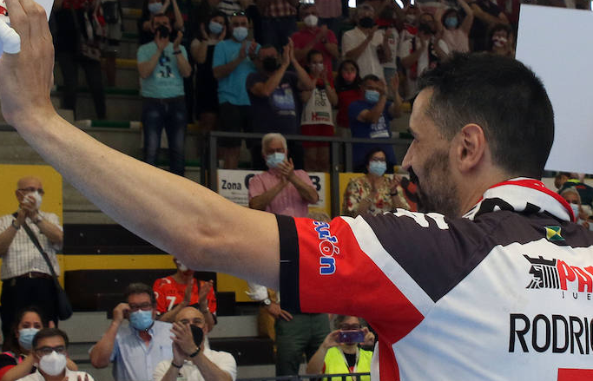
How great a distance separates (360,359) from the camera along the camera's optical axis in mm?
10156

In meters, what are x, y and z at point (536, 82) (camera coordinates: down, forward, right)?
(-0.22, 2.28, 0.48)

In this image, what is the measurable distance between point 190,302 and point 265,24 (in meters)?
5.88

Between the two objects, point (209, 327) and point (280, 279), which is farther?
point (209, 327)

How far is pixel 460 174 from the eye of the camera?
2.23 metres

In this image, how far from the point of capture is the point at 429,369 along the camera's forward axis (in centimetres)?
202

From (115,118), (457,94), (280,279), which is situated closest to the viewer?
(280,279)

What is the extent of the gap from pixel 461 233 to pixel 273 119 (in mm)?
11959

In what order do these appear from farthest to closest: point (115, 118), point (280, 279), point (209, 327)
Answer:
point (115, 118)
point (209, 327)
point (280, 279)

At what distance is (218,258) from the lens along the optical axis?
183cm

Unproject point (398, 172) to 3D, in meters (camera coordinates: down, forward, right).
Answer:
(-0.21, 13.04, 1.16)

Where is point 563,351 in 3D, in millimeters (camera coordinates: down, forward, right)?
(290, 2054, 480)

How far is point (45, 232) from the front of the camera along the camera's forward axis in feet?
33.5

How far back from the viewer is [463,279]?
1.98 metres

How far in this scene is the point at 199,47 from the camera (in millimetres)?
14281

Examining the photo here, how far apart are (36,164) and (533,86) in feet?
38.1

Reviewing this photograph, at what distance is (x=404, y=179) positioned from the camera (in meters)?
13.0

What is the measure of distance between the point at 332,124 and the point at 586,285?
40.5ft

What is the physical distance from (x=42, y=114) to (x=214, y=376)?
281 inches

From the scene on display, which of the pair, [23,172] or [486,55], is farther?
[23,172]

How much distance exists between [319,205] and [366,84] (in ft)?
7.40

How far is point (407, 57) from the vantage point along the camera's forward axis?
1607 centimetres
